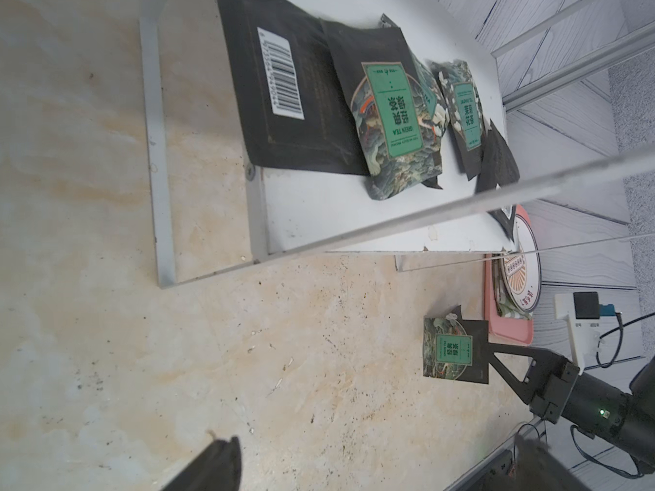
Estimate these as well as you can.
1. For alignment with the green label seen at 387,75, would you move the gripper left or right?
Should be right.
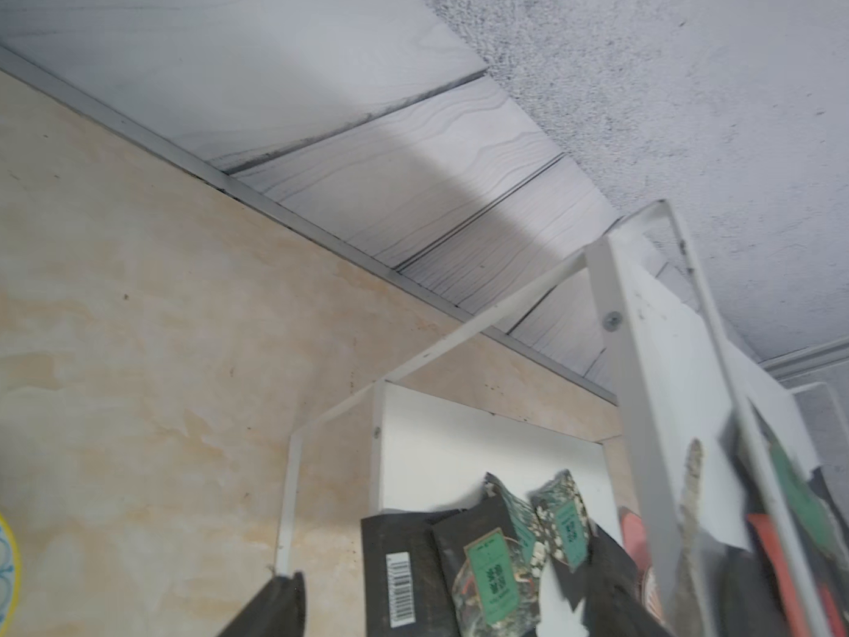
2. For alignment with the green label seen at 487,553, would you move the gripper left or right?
Should be right.
